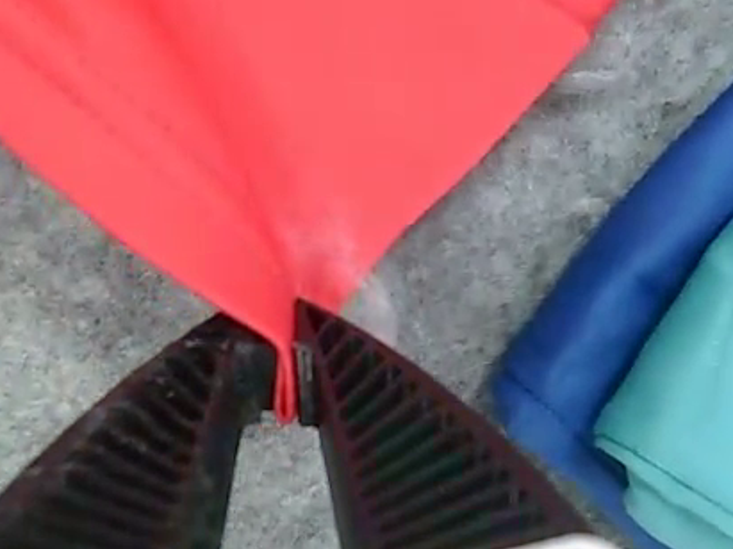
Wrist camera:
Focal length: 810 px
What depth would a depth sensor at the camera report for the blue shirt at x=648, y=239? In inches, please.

approximately 7.3in

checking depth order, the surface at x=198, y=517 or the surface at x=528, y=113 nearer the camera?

the surface at x=198, y=517

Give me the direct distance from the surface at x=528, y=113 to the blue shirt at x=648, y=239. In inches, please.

approximately 1.6in

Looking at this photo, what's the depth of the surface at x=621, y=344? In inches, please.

approximately 7.2in

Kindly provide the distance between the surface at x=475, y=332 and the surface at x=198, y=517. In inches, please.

approximately 4.6in

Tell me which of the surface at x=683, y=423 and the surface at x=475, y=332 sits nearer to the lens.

the surface at x=683, y=423

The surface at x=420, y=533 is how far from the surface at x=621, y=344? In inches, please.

approximately 4.3in

